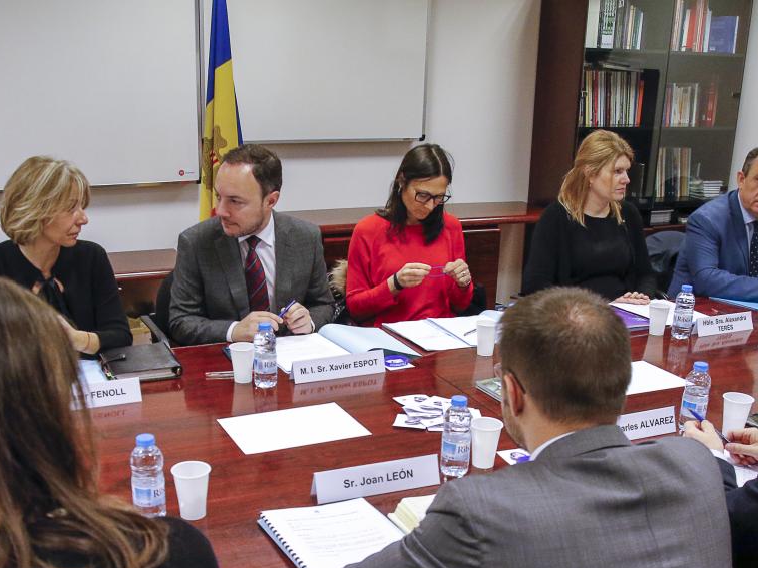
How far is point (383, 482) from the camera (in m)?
1.757
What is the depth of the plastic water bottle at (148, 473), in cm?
166.8
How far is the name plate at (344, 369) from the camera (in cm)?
245.5
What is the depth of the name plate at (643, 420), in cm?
213.7
